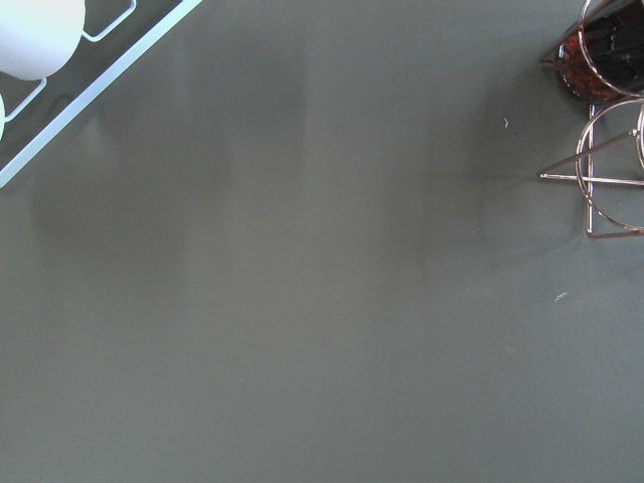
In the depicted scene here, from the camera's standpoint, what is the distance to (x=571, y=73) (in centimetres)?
33.9

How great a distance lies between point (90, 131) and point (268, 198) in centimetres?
14.5

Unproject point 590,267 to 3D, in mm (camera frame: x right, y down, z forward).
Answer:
(205, 18, 358)

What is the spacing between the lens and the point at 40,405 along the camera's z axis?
34.3cm

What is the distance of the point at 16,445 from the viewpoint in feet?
1.120

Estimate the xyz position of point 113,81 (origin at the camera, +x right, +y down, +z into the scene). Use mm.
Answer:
(-160, -125, 358)

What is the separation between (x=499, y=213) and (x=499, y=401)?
142mm

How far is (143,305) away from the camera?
0.349m

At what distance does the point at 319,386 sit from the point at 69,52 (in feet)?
0.894

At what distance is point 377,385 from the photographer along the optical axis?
350mm

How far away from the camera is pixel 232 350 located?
0.349 metres

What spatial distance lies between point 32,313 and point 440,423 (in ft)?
1.030

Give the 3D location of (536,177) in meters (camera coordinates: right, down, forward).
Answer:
(0.165, -0.051, 0.361)

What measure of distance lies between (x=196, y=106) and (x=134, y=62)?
0.193 feet

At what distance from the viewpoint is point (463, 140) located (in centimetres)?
36.1

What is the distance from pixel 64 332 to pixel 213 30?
255 millimetres

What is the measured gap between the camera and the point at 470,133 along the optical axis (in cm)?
36.2

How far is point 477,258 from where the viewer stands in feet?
1.170
